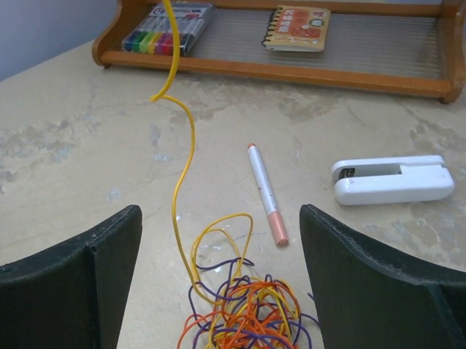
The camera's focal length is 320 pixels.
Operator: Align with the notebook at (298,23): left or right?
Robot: Confirmed: right.
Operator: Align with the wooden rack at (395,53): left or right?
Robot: Confirmed: right.
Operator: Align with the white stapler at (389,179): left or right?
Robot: Confirmed: right.
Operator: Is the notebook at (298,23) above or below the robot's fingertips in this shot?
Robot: The notebook at (298,23) appears above the robot's fingertips in the shot.
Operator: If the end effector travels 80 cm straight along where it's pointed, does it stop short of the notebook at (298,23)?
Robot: no
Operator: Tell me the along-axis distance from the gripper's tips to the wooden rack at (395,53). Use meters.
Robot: 0.324 m forward.
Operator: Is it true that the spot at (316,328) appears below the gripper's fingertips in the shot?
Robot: Yes.
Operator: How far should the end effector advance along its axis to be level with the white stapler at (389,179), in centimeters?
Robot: Estimated 10.1 cm.
